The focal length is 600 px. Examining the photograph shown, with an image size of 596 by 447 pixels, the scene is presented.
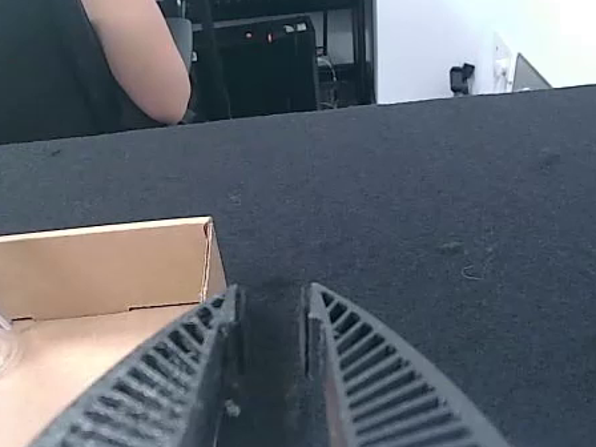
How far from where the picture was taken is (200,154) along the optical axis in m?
0.387

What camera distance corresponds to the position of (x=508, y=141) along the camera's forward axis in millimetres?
345

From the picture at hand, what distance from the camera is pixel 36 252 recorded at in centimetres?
26.3

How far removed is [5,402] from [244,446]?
11.0 centimetres

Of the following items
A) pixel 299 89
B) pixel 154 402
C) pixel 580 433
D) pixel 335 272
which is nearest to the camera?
pixel 154 402

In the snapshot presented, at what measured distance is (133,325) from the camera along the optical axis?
0.283 meters

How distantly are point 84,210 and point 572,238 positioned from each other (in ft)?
0.878

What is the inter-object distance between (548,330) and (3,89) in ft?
1.557

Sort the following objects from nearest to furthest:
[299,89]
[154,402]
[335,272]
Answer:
[154,402]
[335,272]
[299,89]

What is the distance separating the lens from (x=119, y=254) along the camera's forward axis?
0.266 m

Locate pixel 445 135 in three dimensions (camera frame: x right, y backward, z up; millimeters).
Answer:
(88, -361, 53)

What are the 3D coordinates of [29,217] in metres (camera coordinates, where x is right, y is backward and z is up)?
(-0.162, -0.366, 0.004)

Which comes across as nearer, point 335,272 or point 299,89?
point 335,272

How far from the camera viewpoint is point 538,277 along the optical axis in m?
0.270

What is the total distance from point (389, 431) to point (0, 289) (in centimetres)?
24.0

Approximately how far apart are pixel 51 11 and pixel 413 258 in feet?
1.206

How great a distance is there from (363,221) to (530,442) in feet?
0.439

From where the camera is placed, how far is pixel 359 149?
363 millimetres

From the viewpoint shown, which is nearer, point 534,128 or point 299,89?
point 534,128

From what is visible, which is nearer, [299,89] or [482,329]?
[482,329]

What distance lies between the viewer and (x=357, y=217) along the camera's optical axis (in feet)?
1.044

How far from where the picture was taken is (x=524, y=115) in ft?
1.186

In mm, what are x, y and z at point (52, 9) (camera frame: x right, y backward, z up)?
(-197, -479, 172)
